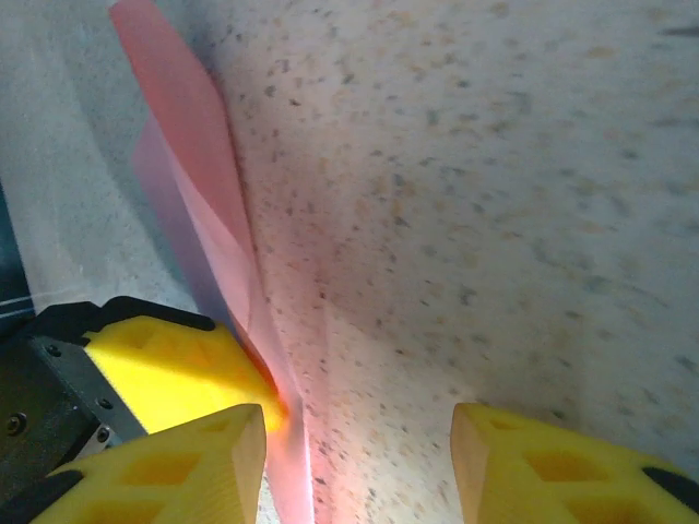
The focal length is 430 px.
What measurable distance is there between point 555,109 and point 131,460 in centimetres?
9.1

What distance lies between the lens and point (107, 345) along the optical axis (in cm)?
13.2

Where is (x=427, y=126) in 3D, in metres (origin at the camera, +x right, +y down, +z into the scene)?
(0.016, -0.029, 0.089)

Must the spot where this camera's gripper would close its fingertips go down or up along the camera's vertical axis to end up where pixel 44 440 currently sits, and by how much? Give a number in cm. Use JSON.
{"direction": "down", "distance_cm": 2.1}

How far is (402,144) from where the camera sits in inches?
3.72

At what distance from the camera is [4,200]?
1.903 feet

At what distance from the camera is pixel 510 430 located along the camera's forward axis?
7.6 cm

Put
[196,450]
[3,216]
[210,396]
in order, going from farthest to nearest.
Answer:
[3,216]
[210,396]
[196,450]

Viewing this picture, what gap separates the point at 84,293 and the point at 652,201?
15.59 inches

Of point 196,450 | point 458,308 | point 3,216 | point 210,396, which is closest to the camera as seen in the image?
point 196,450

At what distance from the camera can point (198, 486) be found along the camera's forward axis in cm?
6.1

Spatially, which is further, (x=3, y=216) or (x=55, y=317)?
(x=3, y=216)

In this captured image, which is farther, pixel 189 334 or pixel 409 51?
pixel 189 334

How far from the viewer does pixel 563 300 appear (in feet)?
0.253

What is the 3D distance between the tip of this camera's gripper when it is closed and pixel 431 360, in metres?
0.024

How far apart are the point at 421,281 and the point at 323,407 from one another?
0.064 meters

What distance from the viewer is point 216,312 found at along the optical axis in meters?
0.180

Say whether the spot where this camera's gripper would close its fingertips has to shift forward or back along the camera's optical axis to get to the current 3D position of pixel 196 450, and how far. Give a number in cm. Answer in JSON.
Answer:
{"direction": "back", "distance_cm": 2.2}

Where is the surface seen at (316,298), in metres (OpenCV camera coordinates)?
(-0.011, 0.010, 0.129)

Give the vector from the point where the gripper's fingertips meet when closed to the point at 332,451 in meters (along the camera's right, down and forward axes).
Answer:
(-0.008, 0.027, 0.048)

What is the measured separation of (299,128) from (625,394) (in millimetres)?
97

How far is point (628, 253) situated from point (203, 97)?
0.417ft

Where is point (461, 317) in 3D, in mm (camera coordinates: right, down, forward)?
(24, 11, 94)

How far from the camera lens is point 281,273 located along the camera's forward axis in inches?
5.50

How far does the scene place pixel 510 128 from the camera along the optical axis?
0.077m

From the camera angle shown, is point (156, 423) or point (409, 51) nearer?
point (409, 51)

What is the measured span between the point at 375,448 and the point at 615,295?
8.2cm
